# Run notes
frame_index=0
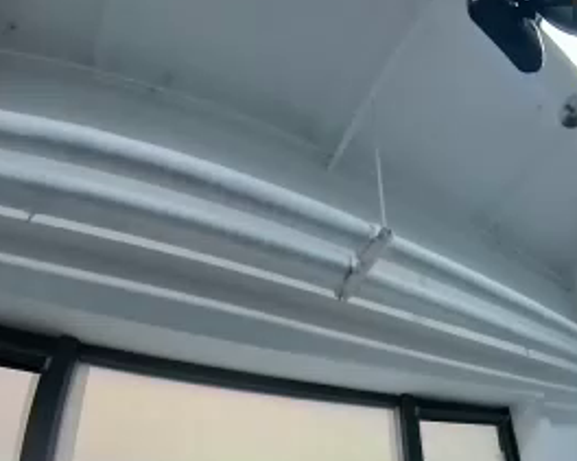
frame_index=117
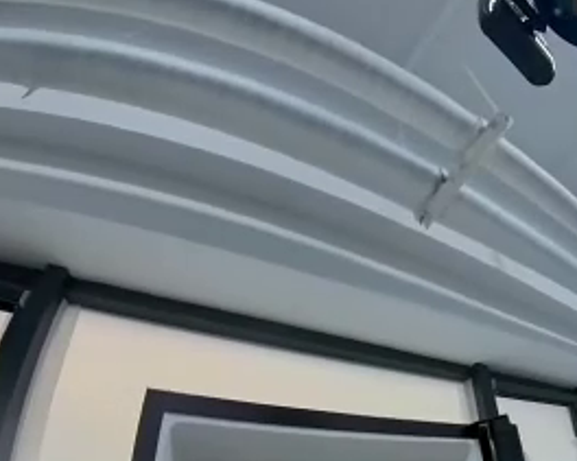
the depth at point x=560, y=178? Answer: 1.95 metres
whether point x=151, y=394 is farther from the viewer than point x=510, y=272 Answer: no
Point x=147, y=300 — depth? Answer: 1.14 metres
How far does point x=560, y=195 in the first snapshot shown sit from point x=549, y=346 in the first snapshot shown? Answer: 1.33 metres
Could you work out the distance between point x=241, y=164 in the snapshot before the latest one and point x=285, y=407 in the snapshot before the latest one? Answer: 1.26 metres
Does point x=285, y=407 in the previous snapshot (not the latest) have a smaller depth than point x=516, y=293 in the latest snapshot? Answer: no
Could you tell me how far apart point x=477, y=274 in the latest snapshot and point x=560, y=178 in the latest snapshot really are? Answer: 1.52 metres
